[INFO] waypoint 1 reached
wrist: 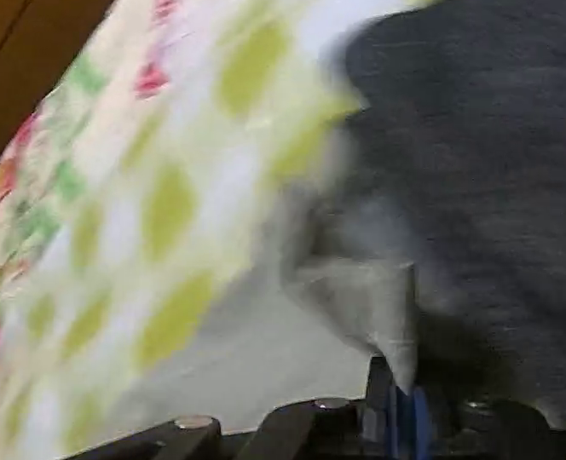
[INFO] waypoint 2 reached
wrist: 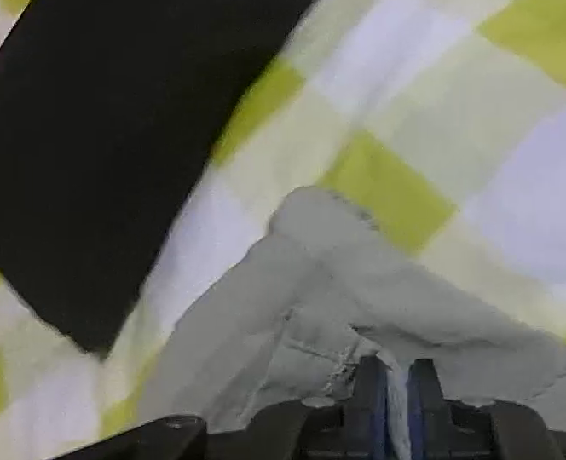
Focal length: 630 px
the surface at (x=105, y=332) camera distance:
0.268 m.
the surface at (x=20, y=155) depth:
0.301 m.
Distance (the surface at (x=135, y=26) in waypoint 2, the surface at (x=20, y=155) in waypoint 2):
0.087 m.
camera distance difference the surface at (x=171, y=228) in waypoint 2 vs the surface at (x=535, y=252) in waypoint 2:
0.115 m.
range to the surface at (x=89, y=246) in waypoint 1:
0.502 m.
